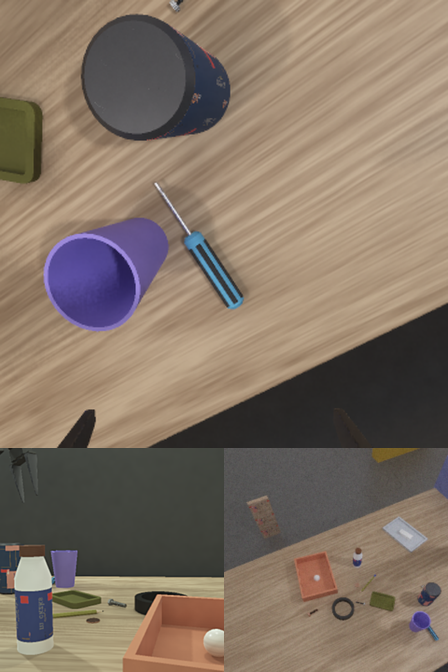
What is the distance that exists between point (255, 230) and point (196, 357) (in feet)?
0.448

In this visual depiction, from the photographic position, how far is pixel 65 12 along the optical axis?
35.1 centimetres

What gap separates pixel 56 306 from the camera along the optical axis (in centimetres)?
30.3

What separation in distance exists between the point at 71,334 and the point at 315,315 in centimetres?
23.7

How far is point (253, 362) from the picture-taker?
1.293 feet

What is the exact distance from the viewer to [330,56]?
0.323m

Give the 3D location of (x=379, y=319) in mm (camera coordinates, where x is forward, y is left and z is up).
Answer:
(363, -129, -80)

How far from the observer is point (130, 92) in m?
0.233

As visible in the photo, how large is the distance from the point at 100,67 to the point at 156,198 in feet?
0.508

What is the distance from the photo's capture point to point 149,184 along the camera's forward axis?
372 millimetres

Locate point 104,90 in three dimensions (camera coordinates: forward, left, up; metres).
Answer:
(0.235, 0.066, 0.074)

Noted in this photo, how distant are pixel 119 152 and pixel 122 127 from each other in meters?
0.136

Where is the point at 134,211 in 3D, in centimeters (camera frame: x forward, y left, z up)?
(38.1, 7.9, 1.0)

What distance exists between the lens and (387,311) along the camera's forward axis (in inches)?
14.20

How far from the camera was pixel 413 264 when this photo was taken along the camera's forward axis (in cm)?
34.8

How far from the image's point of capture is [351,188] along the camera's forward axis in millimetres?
343
